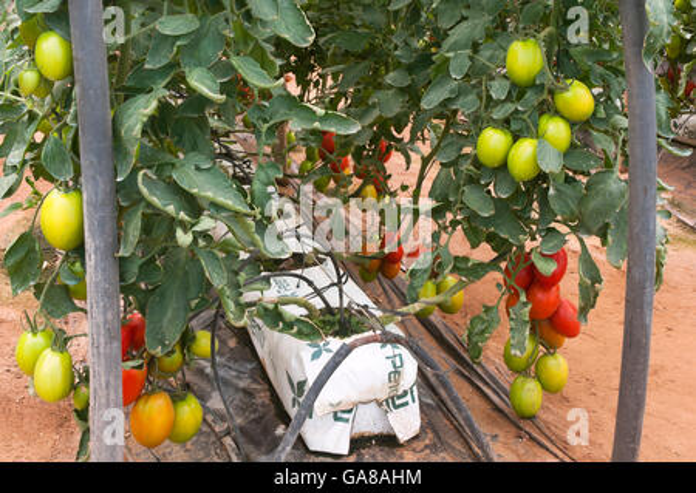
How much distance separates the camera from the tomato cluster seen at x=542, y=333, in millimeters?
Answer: Looks like 1520 mm.
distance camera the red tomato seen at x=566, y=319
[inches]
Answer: I'd say 57.8 in.
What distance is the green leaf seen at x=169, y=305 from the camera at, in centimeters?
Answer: 101.6 cm from the camera.
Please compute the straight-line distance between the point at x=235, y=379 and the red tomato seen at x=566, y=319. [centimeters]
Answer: roughly 57.6 cm
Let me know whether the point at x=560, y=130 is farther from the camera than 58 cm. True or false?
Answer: True.
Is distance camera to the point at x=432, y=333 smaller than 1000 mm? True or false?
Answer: False.
